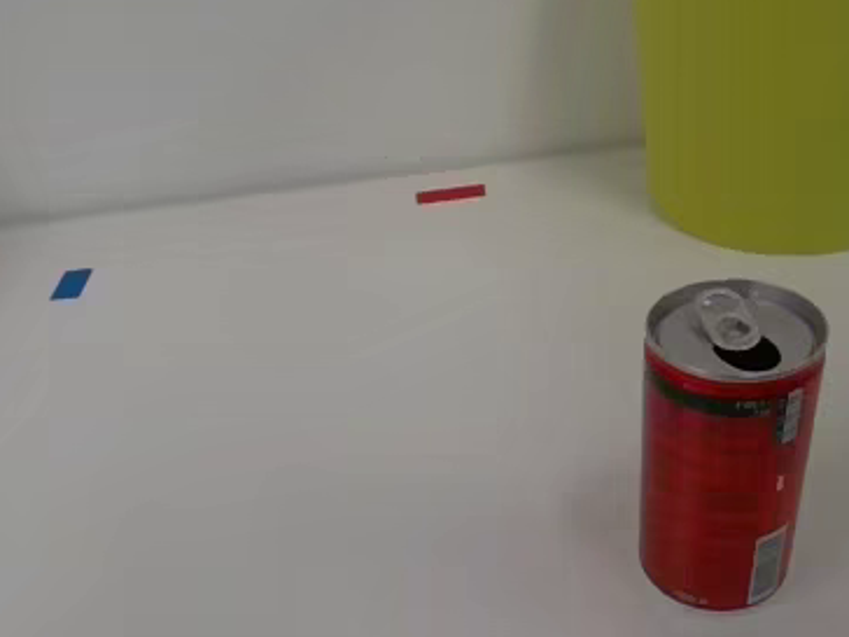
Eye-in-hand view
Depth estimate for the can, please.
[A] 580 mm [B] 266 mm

[B] 266 mm

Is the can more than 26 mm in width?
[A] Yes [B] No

[A] Yes

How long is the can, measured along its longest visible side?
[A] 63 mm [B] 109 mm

[B] 109 mm

